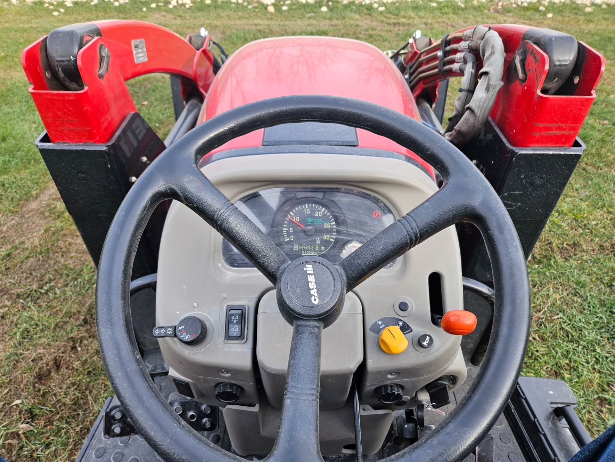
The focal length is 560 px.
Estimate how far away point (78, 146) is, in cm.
80.3
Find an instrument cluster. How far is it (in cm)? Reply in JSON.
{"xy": [312, 222], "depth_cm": 73.0}
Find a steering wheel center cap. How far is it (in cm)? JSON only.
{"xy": [311, 291], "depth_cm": 54.3}
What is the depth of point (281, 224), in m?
0.731
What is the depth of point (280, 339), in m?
0.637
